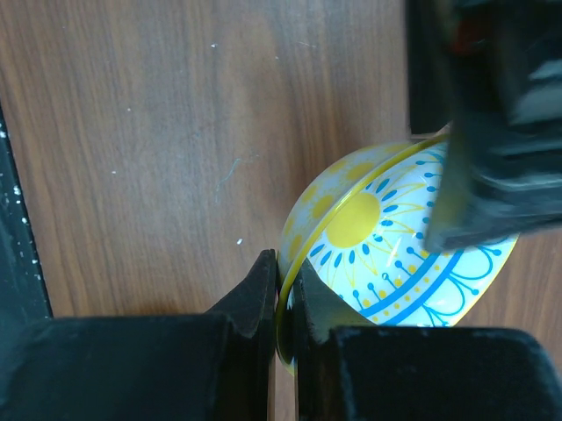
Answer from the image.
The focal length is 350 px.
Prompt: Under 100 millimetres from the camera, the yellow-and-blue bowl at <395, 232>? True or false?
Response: False.

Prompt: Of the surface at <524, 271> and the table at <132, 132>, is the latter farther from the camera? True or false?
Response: False.

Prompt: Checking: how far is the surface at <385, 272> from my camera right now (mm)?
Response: 185 millimetres.

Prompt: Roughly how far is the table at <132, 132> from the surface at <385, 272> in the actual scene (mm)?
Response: 207 millimetres.

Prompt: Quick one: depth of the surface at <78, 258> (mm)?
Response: 277 millimetres.

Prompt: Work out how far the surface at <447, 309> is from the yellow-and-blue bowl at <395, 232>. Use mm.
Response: 46 millimetres.

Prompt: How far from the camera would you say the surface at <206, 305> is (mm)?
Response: 298 millimetres.

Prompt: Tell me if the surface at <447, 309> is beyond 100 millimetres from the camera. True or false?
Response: True.

